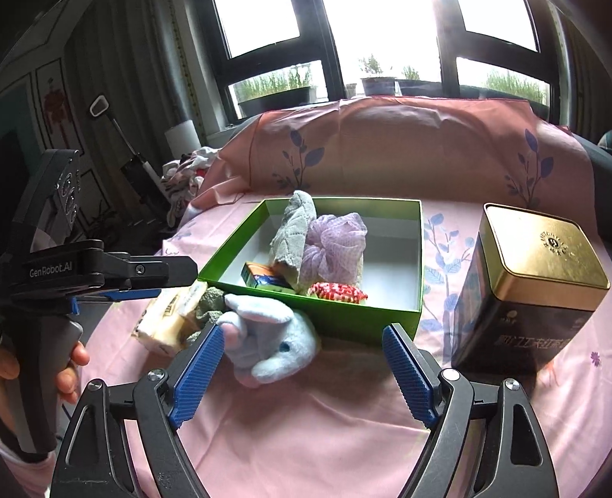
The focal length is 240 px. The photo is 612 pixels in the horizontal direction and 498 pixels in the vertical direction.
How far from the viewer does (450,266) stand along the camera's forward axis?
307 mm

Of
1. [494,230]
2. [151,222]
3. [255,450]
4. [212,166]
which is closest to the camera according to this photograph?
[494,230]

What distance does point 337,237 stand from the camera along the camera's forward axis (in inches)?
11.20

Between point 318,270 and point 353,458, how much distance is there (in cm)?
20.9

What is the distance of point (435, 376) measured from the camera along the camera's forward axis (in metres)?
0.070

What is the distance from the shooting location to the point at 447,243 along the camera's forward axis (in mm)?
344

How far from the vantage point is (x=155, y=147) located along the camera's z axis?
51.18 inches

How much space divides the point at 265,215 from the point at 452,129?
46.1cm

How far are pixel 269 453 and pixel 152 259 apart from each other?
0.202 m

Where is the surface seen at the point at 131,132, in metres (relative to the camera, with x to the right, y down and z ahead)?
(-1.253, -0.866, 1.227)

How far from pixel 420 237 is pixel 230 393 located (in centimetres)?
29.8

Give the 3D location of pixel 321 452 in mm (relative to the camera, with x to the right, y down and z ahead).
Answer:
(15, 186, 160)

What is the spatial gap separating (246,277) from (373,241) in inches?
8.35

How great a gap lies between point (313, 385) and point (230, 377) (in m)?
0.099

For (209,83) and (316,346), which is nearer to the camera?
(316,346)

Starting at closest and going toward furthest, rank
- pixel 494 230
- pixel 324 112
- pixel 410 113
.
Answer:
pixel 494 230 < pixel 410 113 < pixel 324 112

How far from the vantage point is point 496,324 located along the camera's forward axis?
13.5 cm

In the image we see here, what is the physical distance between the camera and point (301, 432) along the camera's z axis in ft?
0.591

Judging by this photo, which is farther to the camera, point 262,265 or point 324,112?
point 324,112

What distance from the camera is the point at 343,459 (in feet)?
0.493

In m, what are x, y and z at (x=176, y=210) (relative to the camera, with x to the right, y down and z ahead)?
(-0.464, -0.142, 0.765)

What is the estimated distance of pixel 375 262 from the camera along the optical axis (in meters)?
0.346
